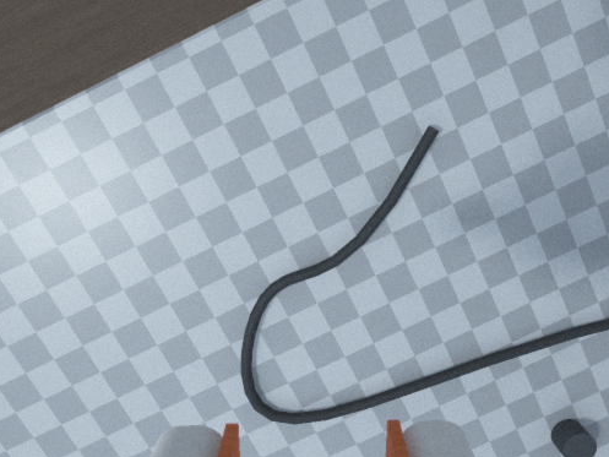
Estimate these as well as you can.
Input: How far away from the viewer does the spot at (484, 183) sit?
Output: Roughly 22.1 centimetres
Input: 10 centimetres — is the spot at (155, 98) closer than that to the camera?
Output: No
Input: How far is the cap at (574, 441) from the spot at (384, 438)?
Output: Roughly 9.4 centimetres
